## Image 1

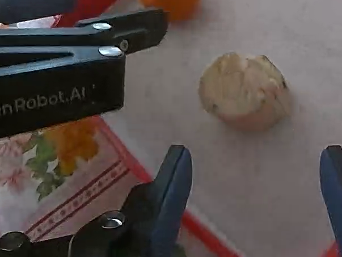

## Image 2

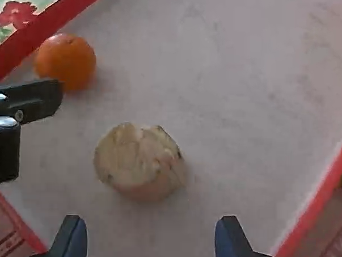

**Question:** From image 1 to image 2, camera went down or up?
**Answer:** up

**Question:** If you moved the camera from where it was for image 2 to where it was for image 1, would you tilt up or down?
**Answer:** down

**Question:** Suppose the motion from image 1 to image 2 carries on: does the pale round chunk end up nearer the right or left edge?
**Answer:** left

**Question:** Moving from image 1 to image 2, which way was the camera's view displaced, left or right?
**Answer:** right

